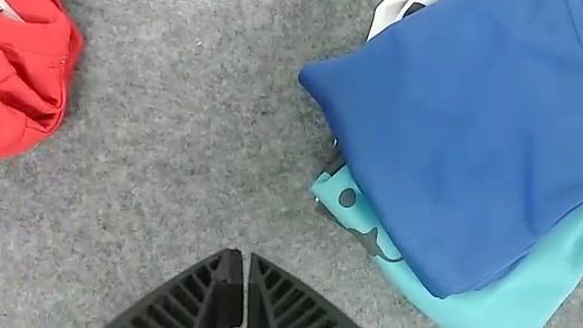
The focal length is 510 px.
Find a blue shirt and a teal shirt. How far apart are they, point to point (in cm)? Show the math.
Blue shirt: pixel (483, 112), depth ≈ 26.8 cm
Teal shirt: pixel (495, 308), depth ≈ 26.4 cm
Offset across the image ≈ 10.1 cm
Depth offset = 26.8 - 26.4 = 0.4 cm
Straight-line distance = √(offset across the image² + depth offset²) = √(10.1² + 0.4²) = 10.1 cm
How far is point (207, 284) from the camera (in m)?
0.126
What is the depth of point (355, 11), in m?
0.318
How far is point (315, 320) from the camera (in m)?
0.109
